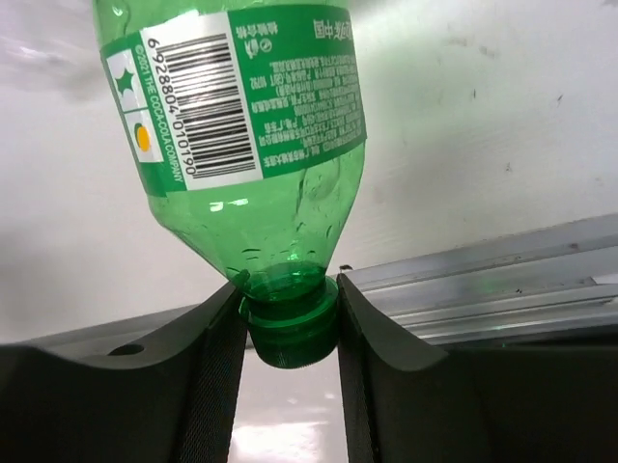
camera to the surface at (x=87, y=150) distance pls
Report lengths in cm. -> 37.6 cm
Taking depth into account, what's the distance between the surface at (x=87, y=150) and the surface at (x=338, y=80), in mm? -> 374 mm
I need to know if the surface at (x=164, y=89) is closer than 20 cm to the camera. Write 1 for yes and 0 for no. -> 1
